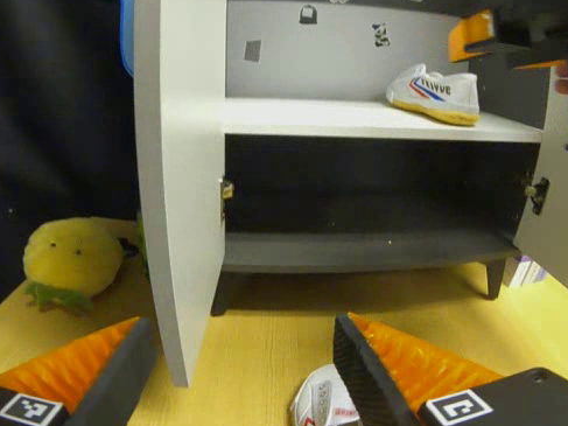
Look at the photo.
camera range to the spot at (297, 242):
0.53 meters
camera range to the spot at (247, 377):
0.43 meters
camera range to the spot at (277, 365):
0.45 meters
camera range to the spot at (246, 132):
0.41 meters
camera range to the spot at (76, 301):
0.48 meters
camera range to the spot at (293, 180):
0.72 meters
